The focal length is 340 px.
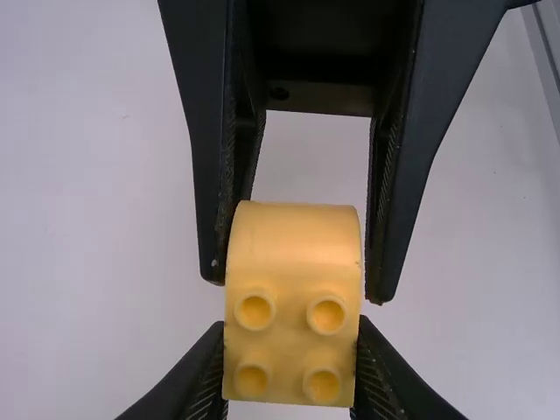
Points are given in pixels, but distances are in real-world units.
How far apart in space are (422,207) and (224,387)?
0.289 metres

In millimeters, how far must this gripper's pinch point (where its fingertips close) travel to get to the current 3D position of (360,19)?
93

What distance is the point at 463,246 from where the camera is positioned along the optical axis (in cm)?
31.5

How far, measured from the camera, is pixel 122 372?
248mm

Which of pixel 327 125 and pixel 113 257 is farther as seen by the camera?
pixel 327 125

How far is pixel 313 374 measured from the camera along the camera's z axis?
7.8 centimetres

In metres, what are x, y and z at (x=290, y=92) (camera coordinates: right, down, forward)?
(0.001, -0.045, 0.128)

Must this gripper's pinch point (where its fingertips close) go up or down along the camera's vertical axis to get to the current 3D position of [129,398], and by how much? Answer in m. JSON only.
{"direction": "down", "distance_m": 0.098}

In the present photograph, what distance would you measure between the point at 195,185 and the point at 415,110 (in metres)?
0.052

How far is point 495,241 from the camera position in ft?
1.051

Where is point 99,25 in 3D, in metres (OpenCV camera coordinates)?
(-0.211, -0.210, 0.379)

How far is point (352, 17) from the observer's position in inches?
3.84

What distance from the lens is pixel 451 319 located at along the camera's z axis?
287mm

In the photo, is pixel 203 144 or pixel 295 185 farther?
pixel 295 185

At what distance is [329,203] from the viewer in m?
0.319

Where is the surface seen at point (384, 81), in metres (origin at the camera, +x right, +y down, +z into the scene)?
(0.032, -0.044, 0.113)

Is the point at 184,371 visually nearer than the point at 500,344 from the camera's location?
Yes

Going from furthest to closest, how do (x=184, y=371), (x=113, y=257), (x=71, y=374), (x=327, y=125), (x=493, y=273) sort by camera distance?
(x=327, y=125) → (x=493, y=273) → (x=113, y=257) → (x=71, y=374) → (x=184, y=371)

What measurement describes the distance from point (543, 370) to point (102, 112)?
45.7 centimetres

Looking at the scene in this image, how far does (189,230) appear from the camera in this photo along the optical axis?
29.5 cm

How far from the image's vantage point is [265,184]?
0.320 meters

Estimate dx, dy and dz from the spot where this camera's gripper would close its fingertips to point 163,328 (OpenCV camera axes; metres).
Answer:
(-0.096, 0.054, 0.167)

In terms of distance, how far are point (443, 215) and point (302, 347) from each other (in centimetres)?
28.7

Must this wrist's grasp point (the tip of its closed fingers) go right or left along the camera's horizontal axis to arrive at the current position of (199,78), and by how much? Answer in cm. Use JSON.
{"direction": "left", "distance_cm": 2.1}

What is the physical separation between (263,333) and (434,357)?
246 mm

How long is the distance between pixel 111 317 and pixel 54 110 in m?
0.213

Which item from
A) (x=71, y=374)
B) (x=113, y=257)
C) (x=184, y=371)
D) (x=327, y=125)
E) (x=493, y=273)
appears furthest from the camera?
(x=327, y=125)
